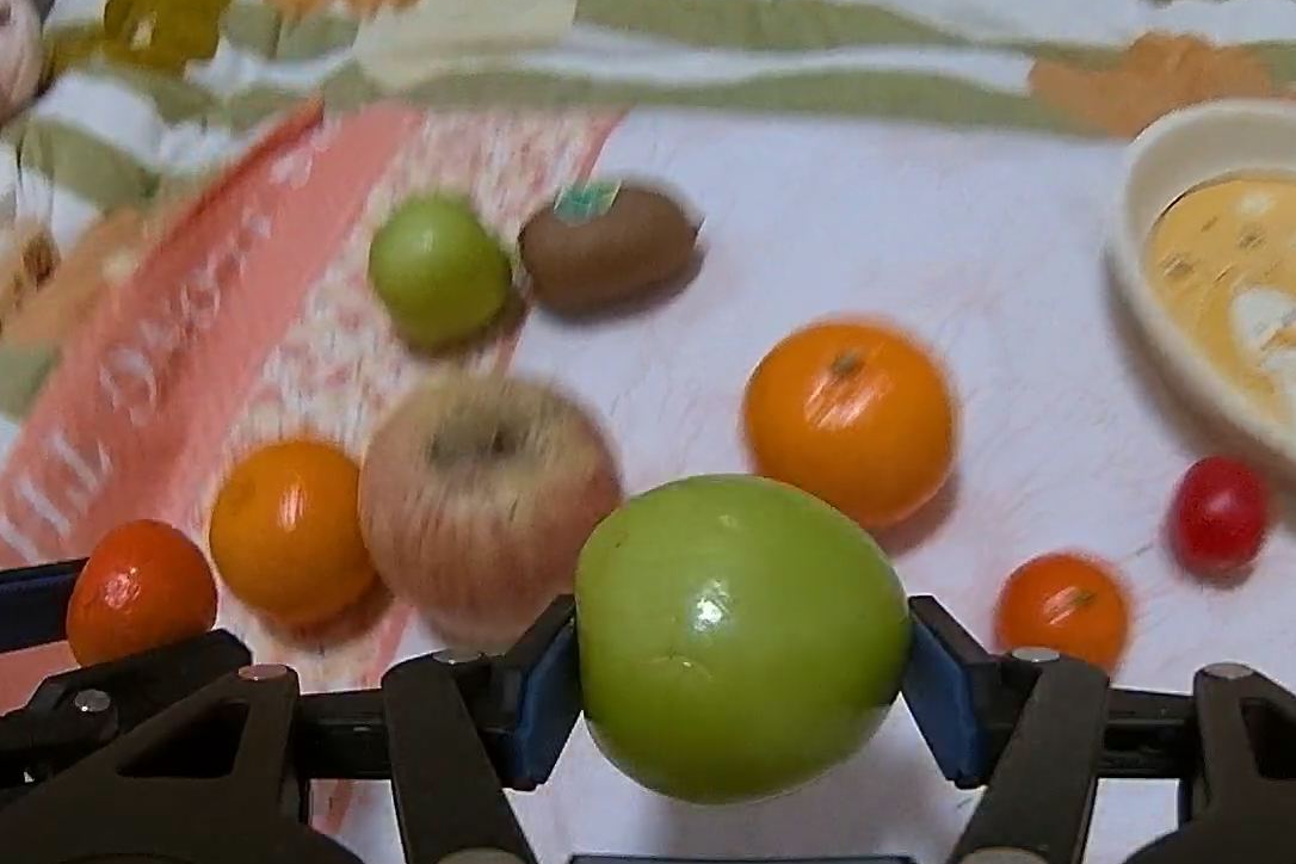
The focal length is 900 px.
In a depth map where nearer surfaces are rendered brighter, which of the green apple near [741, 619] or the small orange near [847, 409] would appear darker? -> The small orange.
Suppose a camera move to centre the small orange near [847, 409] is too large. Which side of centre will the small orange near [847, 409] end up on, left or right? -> Left.
